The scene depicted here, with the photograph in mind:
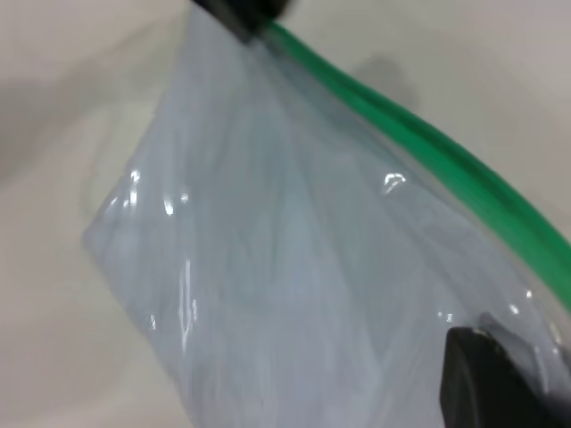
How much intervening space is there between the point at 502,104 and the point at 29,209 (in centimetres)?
33.9

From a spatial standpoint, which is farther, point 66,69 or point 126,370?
point 66,69

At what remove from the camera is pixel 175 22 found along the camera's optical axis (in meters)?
0.442

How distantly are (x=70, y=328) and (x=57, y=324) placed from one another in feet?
0.038

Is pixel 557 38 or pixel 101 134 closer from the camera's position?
pixel 557 38

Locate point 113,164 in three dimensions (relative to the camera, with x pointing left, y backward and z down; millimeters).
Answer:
(124, -404, -40)

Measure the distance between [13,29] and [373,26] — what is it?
342mm

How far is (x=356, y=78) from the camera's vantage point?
1.162 ft

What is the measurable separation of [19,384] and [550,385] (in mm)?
345

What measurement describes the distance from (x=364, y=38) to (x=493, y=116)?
10.4 cm

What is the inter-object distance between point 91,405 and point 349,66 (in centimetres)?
27.0

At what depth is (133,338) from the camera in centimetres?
34.6

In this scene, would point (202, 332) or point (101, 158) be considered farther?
point (101, 158)

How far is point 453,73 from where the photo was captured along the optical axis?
1.088ft

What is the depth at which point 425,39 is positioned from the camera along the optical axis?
34.8 cm

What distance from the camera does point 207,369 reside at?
318mm

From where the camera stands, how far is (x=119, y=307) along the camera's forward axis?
35.7cm

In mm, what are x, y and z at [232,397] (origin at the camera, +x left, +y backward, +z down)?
(27, -308, 101)

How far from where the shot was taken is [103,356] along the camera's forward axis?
34.7cm

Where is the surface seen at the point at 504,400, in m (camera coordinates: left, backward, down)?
(-0.038, -0.094, 0.031)

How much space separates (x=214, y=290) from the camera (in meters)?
0.332
